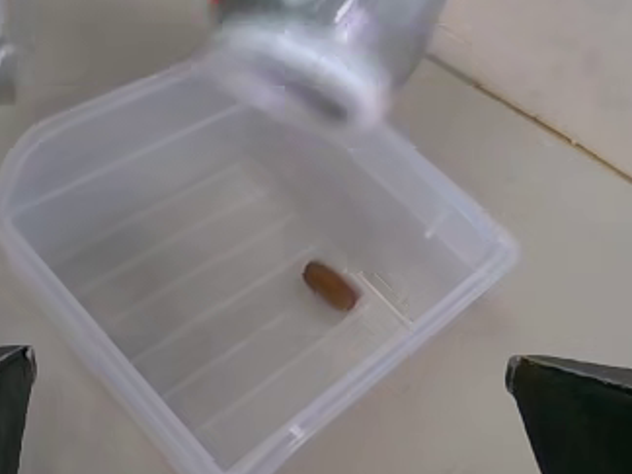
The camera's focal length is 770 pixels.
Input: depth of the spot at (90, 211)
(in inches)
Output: I'd estimate 9.1 in.
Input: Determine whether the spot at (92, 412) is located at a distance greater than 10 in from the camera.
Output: Nope.
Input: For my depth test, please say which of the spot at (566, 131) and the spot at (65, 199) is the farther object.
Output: Looks like the spot at (566, 131).
